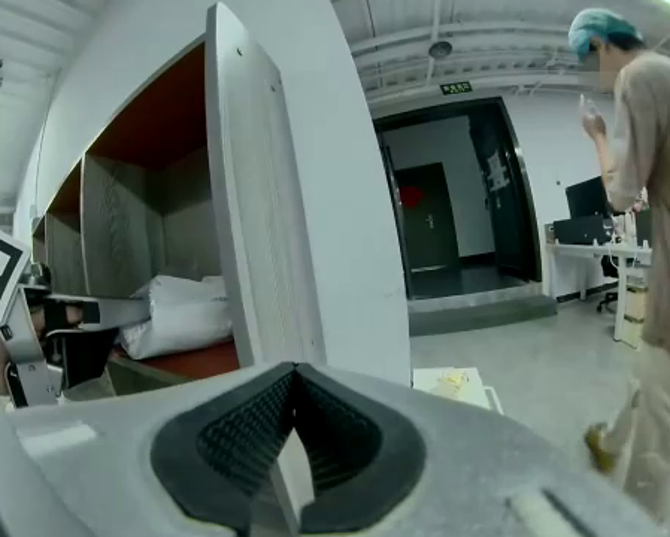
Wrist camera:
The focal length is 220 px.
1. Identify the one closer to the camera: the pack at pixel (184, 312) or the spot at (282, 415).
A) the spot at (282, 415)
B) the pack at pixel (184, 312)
A
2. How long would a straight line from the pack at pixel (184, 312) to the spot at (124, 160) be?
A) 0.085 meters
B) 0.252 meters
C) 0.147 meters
B
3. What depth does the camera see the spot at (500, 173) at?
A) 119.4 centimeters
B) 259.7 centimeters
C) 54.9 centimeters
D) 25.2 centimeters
B
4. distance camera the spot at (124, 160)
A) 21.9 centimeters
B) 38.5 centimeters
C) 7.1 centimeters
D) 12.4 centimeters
A
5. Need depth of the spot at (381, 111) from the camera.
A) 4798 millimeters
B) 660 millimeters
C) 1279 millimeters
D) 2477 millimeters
D
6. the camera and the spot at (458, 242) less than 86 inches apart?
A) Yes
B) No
B
